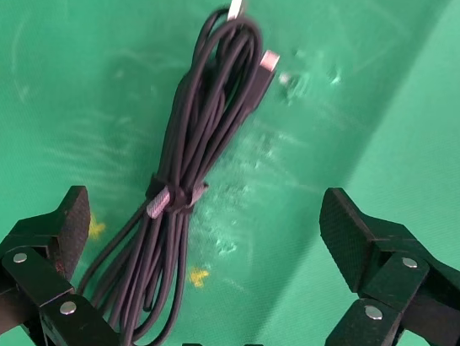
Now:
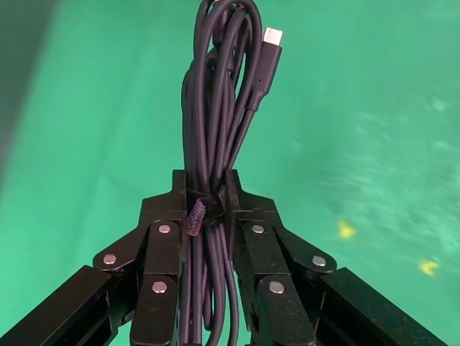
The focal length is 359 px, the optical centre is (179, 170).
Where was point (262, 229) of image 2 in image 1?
on the gripper
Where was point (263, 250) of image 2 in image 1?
on the gripper
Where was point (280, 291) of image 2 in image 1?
on the gripper
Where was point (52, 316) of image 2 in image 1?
on the gripper
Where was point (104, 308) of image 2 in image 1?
on the gripper
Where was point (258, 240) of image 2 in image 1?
on the gripper
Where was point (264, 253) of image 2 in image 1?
on the gripper
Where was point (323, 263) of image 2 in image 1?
on the gripper
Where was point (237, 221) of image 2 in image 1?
on the gripper
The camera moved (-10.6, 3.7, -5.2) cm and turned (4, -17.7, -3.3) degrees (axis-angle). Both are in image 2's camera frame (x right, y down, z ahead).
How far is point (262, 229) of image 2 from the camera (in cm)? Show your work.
Match in image 1: it moves with the camera, so can't triangulate
Depth by eye ≈ 11.6 cm
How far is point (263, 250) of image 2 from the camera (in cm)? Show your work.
Match in image 1: it moves with the camera, so can't triangulate
Depth by eye ≈ 10.6 cm
